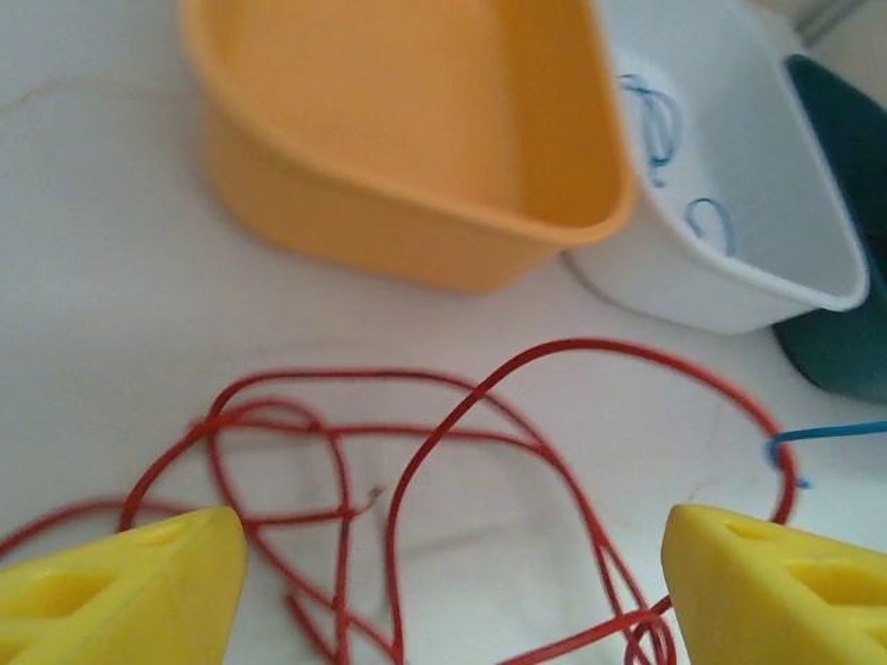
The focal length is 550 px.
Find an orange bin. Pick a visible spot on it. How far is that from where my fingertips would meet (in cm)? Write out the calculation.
Where the fingertips would meet: at (453, 534), depth ~ 9.4 cm
Orange bin: at (430, 142), depth ~ 26.0 cm
Forward = object depth - fingertip depth = 26.0 - 9.4 = 16.6 cm
Right of the fingertips ~ -0.8 cm
Down from the fingertips ~ -12.5 cm
Distance = sqrt(forward**2 + right**2 + down**2) = sqrt(16.6**2 + (-0.8)**2 + (-12.5)**2) = 20.8 cm
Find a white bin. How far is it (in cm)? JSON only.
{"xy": [750, 155], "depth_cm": 35.2}
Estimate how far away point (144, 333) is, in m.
0.169
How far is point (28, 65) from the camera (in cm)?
18.7
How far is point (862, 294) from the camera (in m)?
0.265
